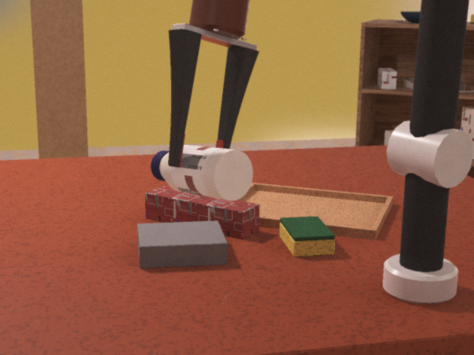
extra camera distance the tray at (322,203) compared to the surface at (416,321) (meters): 0.435
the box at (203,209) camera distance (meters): 1.141
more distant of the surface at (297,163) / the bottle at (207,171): surface at (297,163)
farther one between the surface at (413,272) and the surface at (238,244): surface at (238,244)
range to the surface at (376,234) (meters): 1.126
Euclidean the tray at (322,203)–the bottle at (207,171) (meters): 0.650
